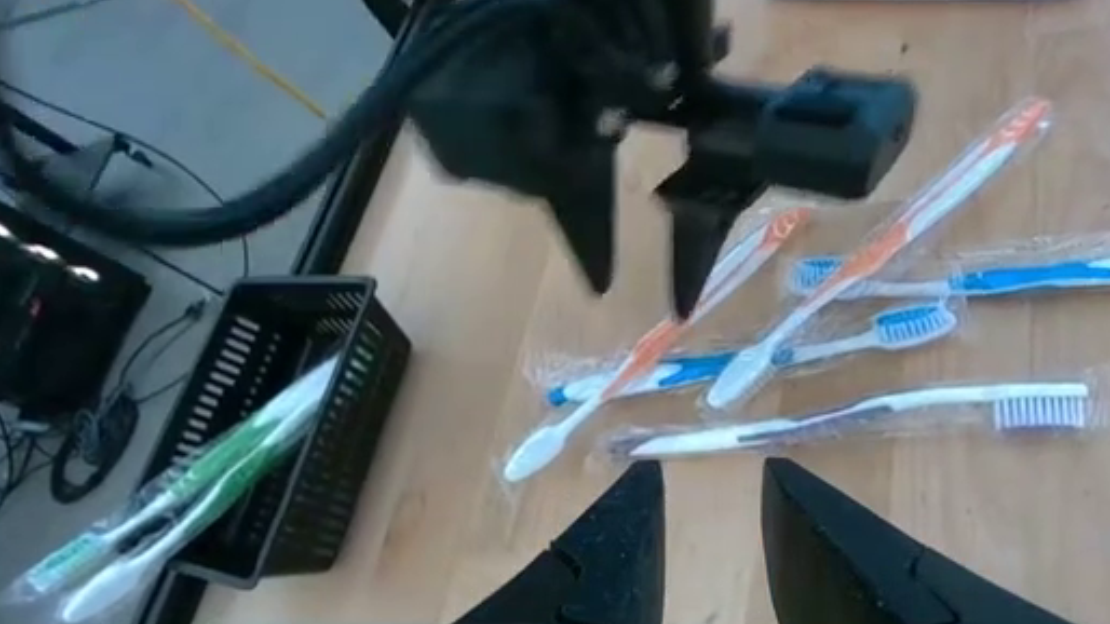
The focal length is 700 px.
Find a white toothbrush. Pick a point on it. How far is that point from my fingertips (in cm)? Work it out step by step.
Where the fingertips would meet: at (707, 483), depth ≈ 11.0 cm
White toothbrush: at (1018, 128), depth ≈ 30.1 cm
Ahead = object depth − fingertip depth = 30.1 − 11.0 = 19.1 cm
Right of the fingertips ≈ 15.3 cm
Down from the fingertips ≈ -12.0 cm
Total distance = √(ahead² + right² + down²) = √(19.1² + 15.3² + (-12.0)²) = 27.3 cm
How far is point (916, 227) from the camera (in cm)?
29.8
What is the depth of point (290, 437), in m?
0.358
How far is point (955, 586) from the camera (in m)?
0.066
